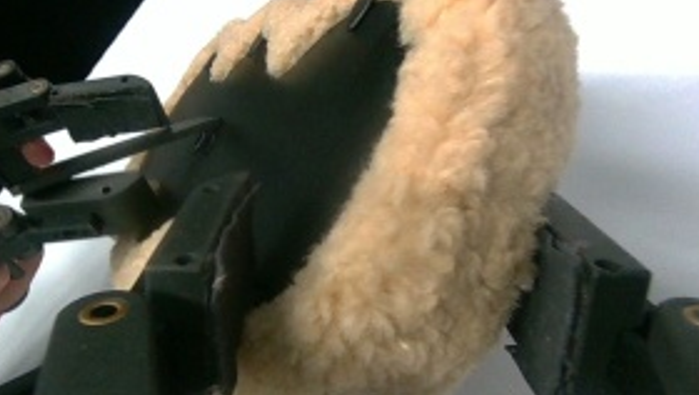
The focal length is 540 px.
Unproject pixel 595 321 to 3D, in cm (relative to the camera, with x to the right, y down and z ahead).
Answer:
(3.1, 1.6, 7.0)

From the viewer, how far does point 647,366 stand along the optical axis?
0.214 ft

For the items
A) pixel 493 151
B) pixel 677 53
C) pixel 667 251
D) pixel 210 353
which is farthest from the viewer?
pixel 677 53

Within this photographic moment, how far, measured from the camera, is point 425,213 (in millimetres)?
93

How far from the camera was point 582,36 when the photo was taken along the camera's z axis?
8.51 inches

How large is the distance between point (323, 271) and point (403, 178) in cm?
2.2

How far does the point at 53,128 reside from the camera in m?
0.20

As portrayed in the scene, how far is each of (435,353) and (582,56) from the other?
15.9 cm

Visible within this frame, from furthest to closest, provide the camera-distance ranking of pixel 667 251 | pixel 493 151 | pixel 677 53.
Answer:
pixel 677 53 > pixel 667 251 > pixel 493 151

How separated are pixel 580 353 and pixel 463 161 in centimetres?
3.5

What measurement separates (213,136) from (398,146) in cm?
10.7

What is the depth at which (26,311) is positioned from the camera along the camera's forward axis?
34.9cm

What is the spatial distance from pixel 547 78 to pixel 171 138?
14.3 cm

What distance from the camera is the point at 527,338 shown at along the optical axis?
0.09m

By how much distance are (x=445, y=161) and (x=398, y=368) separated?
37 millimetres

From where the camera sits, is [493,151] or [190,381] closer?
[190,381]

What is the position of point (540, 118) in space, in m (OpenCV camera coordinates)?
(0.033, -0.014, 0.097)

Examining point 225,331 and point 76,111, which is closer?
point 225,331

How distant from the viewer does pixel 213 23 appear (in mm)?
423

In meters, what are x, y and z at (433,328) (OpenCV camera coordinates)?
(0.014, 0.023, 0.094)

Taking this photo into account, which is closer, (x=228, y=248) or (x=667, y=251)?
(x=228, y=248)

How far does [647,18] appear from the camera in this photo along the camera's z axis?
0.671ft

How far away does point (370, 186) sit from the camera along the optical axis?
10.0 cm
